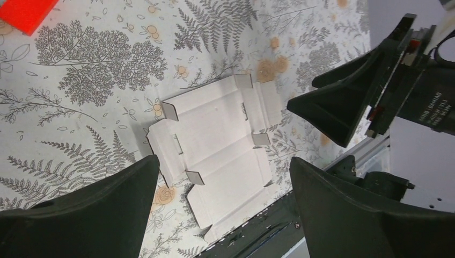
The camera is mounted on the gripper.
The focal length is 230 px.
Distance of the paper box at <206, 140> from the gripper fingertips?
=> 195 mm
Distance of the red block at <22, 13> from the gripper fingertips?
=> 233 mm
